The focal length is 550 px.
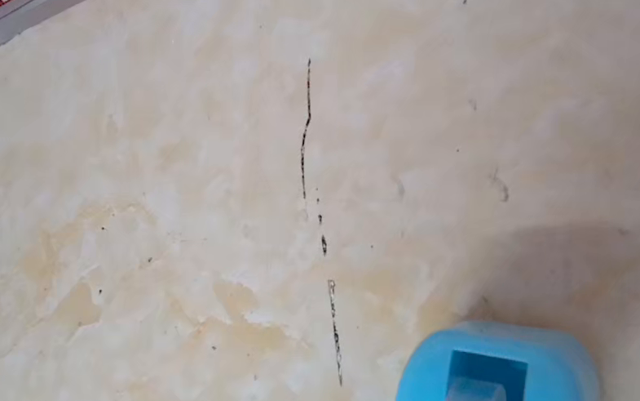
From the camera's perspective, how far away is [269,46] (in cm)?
29.6

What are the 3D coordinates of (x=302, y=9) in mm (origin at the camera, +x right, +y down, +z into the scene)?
(-9, -87, 293)

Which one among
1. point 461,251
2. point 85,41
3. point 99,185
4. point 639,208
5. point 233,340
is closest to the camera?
point 639,208

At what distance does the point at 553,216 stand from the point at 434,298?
0.05 meters

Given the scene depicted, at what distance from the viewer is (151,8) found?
357mm

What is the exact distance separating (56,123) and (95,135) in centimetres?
4.3

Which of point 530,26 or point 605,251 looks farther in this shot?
point 530,26

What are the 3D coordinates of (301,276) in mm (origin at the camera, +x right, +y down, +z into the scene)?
(-8, 33, 245)

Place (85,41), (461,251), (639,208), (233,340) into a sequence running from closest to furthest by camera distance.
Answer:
1. (639,208)
2. (461,251)
3. (233,340)
4. (85,41)

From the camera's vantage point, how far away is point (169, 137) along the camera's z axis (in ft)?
1.03

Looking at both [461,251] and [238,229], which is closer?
[461,251]

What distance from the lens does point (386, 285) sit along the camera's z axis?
22.5 cm

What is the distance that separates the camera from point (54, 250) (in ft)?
1.10

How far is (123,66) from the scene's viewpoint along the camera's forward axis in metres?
0.35

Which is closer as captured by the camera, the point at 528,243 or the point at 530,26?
the point at 528,243

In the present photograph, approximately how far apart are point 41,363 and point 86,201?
93mm

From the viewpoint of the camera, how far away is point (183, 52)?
12.92 inches

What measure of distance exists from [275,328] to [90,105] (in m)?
0.20

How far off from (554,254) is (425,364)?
67 millimetres

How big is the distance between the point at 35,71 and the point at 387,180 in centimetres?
29.1

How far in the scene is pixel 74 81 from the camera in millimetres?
373

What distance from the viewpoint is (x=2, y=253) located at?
0.36 meters

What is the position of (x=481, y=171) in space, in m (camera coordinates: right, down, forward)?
(0.063, -0.009, 0.221)
